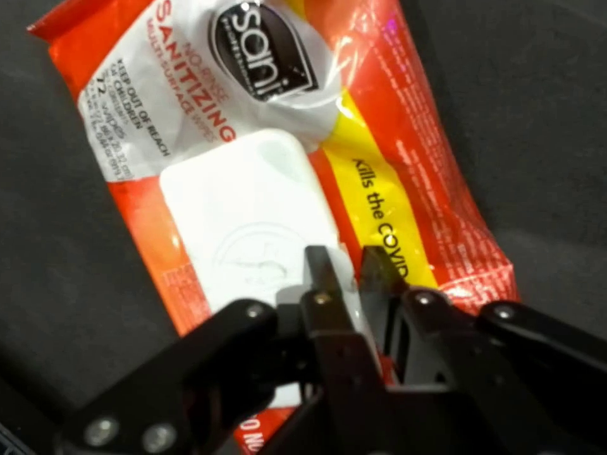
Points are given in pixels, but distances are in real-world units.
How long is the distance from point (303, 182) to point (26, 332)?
22.8cm

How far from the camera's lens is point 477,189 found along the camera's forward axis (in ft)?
0.651

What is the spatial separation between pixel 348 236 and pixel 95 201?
149 millimetres

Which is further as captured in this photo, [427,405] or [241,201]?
[241,201]

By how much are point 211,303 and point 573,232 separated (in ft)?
0.492

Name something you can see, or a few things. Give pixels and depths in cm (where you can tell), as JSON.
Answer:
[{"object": "lid", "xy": [250, 208], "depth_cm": 18.9}, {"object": "yellow band", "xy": [375, 201]}, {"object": "moulded circle", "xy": [257, 258], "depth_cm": 19.2}]

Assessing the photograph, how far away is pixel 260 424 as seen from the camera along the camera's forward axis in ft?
0.661

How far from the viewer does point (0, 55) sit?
0.785ft

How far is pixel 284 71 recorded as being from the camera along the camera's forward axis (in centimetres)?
17.1

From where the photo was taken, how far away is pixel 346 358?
0.095 metres

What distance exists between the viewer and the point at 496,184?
196mm

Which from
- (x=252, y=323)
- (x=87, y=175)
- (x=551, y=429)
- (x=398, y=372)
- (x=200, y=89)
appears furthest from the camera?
(x=87, y=175)

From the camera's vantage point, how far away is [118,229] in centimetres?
25.0

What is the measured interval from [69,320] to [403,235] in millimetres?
214

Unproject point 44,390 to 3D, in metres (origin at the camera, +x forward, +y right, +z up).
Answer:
(0.298, -0.174, -0.110)

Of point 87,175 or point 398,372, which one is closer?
point 398,372

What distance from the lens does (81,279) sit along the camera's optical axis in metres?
0.267

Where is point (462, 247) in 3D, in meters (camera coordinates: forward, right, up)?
(0.190, 0.063, -0.008)
